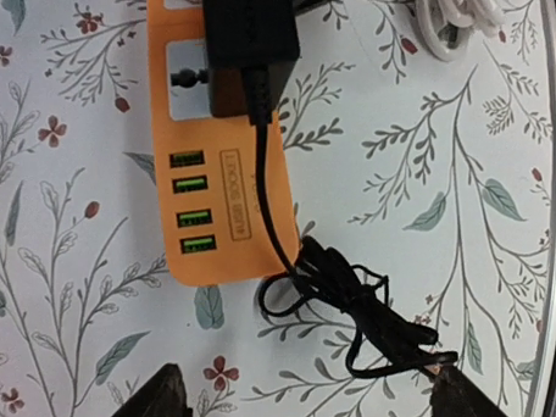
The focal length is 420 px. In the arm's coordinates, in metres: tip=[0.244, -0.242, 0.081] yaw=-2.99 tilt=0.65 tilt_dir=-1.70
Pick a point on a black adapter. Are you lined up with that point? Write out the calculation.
Black adapter: pixel (251, 33)
Spot straight below the gripper: (271, 329)
Error right in the image ~ -0.015 m
Error up in the image ~ 0.092 m
Image right, in the arm's axes = (cos(yaw), sin(yaw)) = (cos(-2.99), sin(-2.99)) = (-0.989, -0.151)
Image up, in the arm's axes = (-sin(yaw), cos(yaw)) = (0.151, -0.989)
Move = error right * image right + error up * image up = -0.015 * (-0.989, -0.151) + 0.092 * (0.151, -0.989) = (0.029, -0.089) m
New position = tip + move = (0.244, -0.242) + (0.029, -0.089) = (0.273, -0.331) m
Distance to move = sqrt(0.029**2 + (-0.089)**2) = 0.094 m
Lined up (within 0.02 m)? 0.094 >= 0.02, so no
